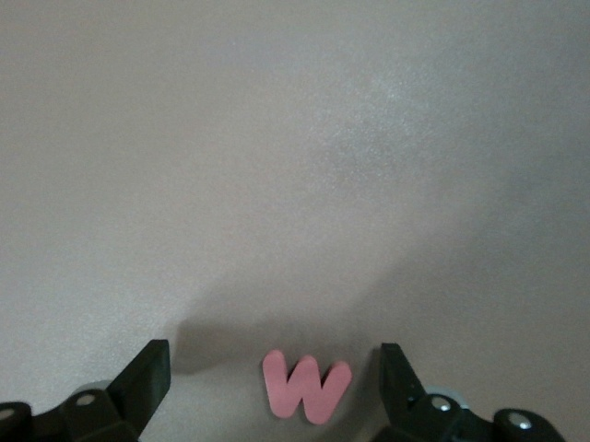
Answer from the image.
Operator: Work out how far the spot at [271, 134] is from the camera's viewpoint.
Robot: Looks like 6.3 in.
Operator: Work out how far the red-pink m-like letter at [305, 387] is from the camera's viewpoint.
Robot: Looks like 5.6 in.
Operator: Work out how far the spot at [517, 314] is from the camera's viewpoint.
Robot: Looks like 5.9 in.
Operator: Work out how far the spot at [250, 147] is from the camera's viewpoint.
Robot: Looks like 6.3 in.
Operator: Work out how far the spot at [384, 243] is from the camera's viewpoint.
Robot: Looks like 6.0 in.
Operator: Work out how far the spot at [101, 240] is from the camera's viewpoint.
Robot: Looks like 6.2 in.
